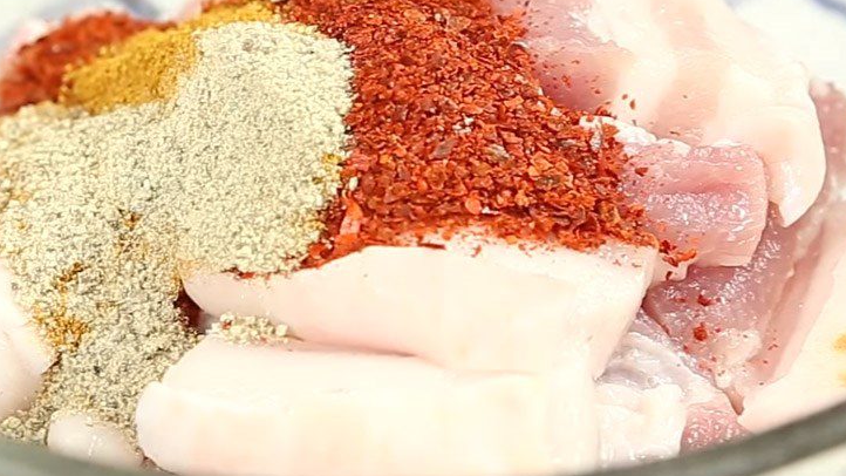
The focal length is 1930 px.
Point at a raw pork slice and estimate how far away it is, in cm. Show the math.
Position in the image: (452, 301)
Endpoints: (192, 298), (639, 305)
Span in the image = √((639 − 192)² + (305 − 298)²) = 447 px
Actual span ≈ 5.0 cm
Depth = focal length × actual span ÷ span in the image = 1930 × 5.0 ÷ 447 = 21.6 cm
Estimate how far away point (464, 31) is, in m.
0.24
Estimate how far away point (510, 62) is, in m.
0.24
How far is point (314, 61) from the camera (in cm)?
23.7
